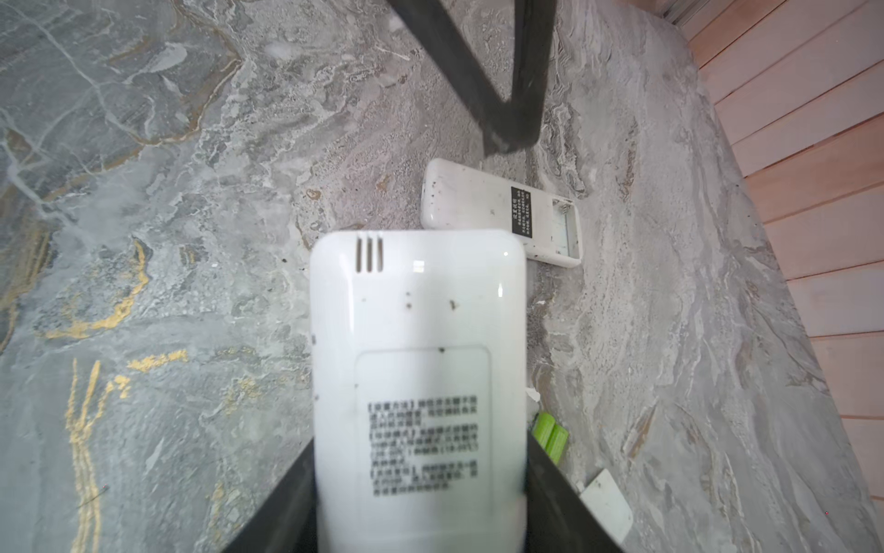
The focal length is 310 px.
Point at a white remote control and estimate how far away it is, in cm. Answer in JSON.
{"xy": [416, 335], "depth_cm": 7.0}
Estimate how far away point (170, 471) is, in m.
0.138
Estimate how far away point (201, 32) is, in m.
0.208
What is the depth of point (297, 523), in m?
0.066
